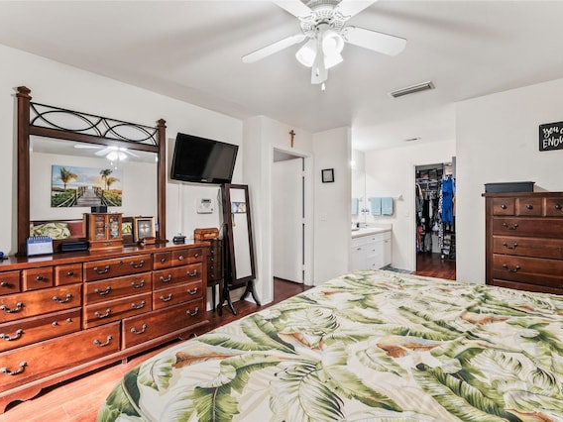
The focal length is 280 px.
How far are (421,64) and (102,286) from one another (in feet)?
10.2

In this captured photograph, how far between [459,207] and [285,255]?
8.73ft

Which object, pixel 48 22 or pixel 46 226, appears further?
pixel 46 226

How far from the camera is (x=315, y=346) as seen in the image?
3.38 feet

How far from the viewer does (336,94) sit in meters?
2.94

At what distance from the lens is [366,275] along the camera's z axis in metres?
2.04

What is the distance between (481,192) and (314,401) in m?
3.12

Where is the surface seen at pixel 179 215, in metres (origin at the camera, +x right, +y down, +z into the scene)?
(-1.15, 0.05, 3.12)

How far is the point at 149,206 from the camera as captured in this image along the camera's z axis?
9.29 ft

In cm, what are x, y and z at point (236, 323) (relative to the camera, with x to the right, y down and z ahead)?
(-20, 50, 124)

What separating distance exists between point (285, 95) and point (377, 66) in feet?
3.18

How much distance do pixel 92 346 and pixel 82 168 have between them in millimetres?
1456

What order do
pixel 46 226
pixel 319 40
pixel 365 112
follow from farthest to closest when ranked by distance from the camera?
pixel 365 112, pixel 46 226, pixel 319 40

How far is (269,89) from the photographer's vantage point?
2794 mm

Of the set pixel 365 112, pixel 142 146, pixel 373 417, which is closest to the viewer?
pixel 373 417

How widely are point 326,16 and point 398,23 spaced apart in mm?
596

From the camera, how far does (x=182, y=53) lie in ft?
7.09

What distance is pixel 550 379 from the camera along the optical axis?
2.68 ft

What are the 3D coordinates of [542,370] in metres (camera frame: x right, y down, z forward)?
(0.80, 0.49, 0.86)

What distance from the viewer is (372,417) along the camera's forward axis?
67 cm

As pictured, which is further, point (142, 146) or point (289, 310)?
point (142, 146)

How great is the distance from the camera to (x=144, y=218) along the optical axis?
2.73 m

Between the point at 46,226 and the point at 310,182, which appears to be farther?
the point at 310,182
